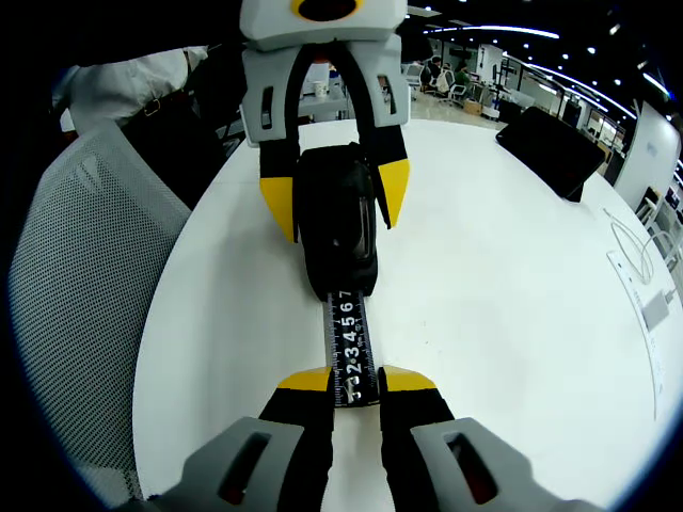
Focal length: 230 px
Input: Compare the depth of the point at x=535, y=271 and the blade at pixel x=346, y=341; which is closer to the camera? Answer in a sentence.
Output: The blade at pixel x=346, y=341 is closest.
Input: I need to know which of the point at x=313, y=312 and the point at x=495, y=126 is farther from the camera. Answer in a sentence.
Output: I think the point at x=495, y=126.
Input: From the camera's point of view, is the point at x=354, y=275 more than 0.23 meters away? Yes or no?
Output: no
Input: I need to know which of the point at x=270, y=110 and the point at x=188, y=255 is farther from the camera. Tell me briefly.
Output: The point at x=188, y=255.
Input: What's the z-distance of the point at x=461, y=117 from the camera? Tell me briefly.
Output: Close to 2.936 meters.
